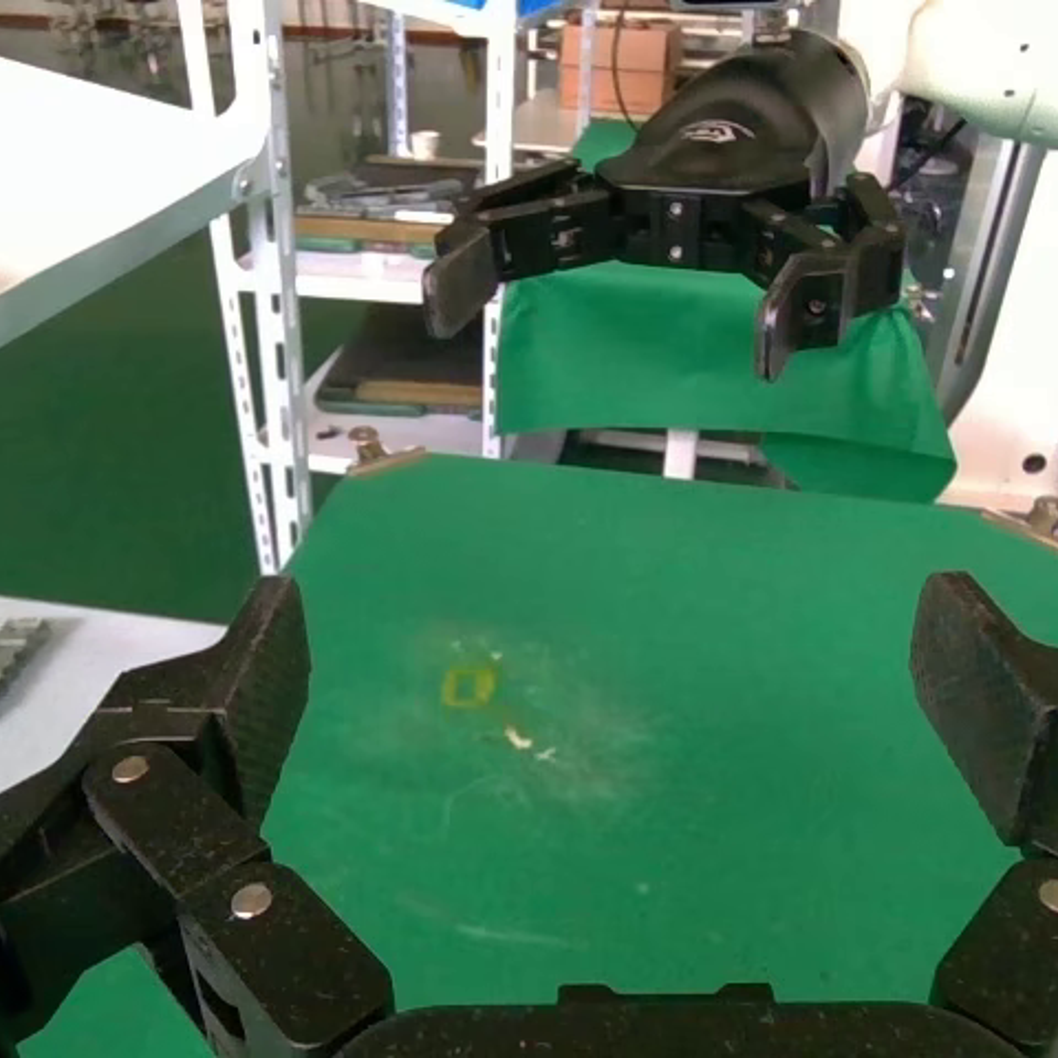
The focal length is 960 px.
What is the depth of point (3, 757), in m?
0.752
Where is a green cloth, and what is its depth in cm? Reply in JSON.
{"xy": [624, 351], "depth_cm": 165.7}
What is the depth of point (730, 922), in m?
0.504
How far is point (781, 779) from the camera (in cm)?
59.5
